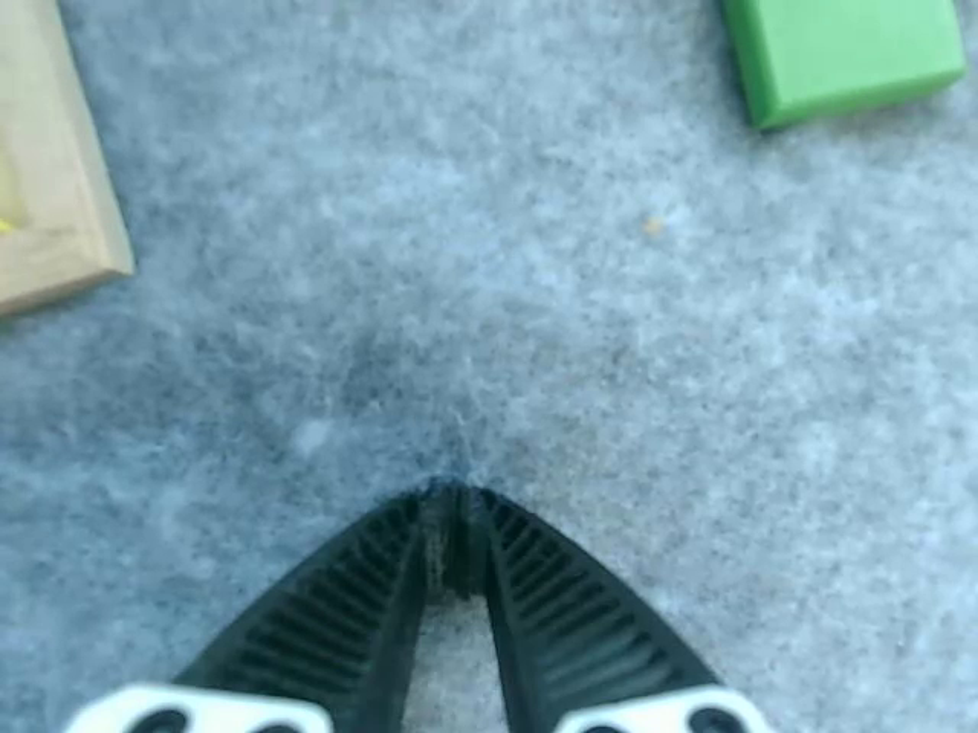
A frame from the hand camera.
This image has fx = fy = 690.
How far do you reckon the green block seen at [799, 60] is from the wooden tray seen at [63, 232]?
approximately 13 centimeters
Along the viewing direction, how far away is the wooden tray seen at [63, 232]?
approximately 11 centimeters
